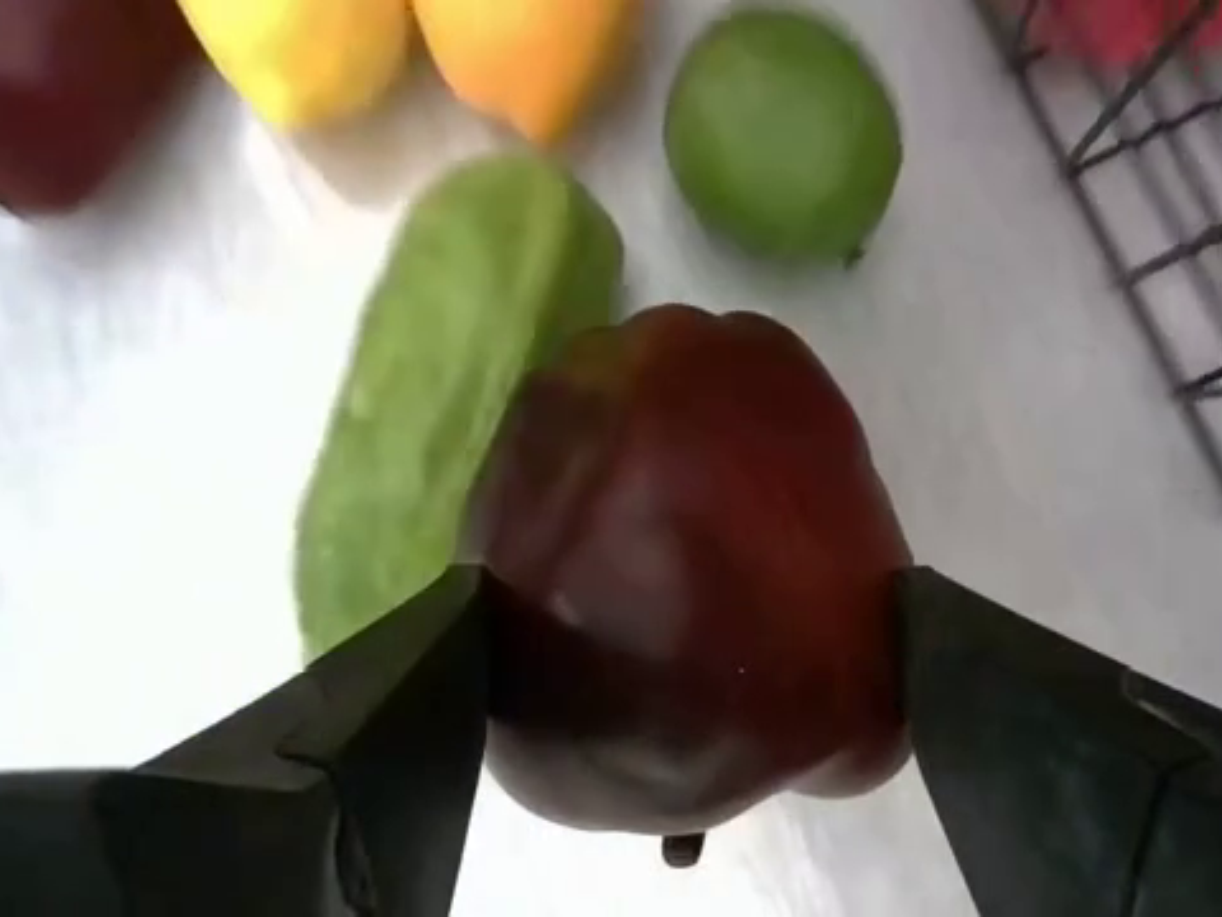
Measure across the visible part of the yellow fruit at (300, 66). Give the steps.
Actual size: about 3.8 cm
Endpoints: (217, 66), (403, 66)
Apparent size = 403 - 217 = 186 px
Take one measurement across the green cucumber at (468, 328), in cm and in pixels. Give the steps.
Actual size: about 9.7 cm
Endpoints: (294, 588), (571, 176)
Apparent size = sqrt((571 - 294)^2 + (588 - 176)^2) = 496 px
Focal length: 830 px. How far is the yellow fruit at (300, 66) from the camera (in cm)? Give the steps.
Depth = focal length * actual size / apparent size = 830 * 3.8 / 186 = 17.0 cm
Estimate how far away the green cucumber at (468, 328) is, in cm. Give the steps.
Depth = focal length * actual size / apparent size = 830 * 9.7 / 496 = 16.2 cm
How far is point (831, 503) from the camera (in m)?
0.102
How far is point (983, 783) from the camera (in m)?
0.083
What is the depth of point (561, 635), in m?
0.095
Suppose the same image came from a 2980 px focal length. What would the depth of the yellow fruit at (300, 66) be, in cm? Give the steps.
Depth = focal length * actual size / apparent size = 2980 * 3.8 / 186 = 60.9 cm
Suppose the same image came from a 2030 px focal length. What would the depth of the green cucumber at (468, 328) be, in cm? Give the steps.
Depth = focal length * actual size / apparent size = 2030 * 9.7 / 496 = 39.7 cm
